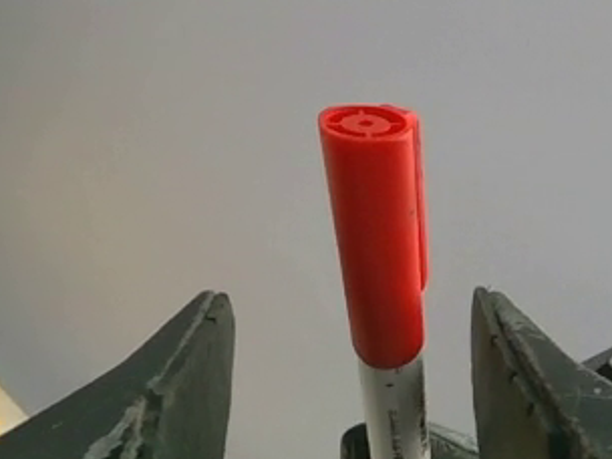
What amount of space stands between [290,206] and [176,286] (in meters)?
0.14

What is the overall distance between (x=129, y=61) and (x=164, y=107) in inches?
2.19

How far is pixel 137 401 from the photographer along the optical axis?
0.10m

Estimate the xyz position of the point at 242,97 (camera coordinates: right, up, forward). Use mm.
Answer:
(-59, 126, 827)

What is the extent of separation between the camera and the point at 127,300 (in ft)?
2.85

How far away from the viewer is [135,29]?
0.84m

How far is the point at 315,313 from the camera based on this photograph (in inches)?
33.05

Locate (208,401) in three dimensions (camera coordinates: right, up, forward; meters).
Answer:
(-0.012, -0.022, 0.114)

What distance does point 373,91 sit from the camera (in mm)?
805

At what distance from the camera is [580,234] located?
2.579 ft

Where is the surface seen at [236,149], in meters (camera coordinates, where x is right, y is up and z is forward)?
(-0.065, 0.076, 0.834)

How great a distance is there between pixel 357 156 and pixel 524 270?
71.8 cm

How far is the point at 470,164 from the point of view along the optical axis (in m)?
0.80

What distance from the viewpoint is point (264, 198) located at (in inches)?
32.86

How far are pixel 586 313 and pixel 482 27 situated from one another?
0.28 metres

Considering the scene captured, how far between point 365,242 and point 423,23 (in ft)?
2.31

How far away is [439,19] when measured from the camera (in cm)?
78.7
